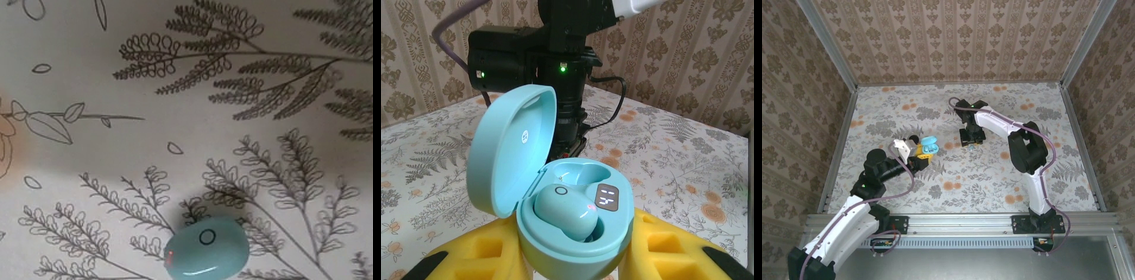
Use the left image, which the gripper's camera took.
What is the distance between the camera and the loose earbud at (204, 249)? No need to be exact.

About 11 centimetres from the camera.

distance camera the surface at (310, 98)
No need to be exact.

Roughly 11 centimetres.

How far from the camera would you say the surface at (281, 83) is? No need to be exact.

I'd say 11 centimetres.

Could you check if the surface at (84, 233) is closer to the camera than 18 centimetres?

Yes

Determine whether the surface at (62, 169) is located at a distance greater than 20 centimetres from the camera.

No

